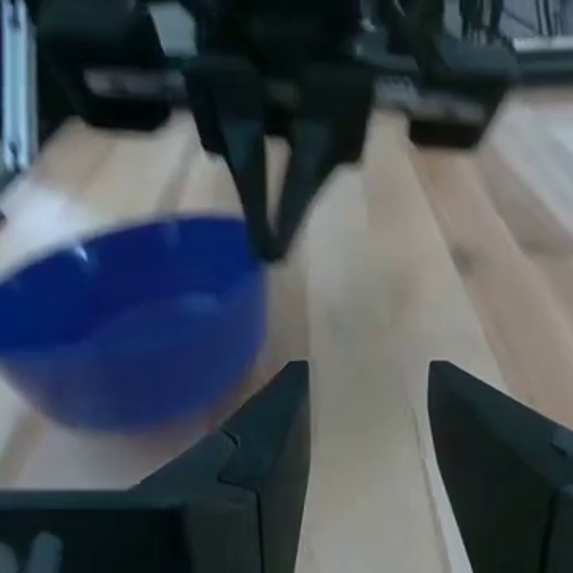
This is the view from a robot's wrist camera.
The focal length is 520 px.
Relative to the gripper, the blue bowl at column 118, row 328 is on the left.
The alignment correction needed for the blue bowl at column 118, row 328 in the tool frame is 0.115m left and 0.056m down.
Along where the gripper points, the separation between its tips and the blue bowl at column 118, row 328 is 0.144m.
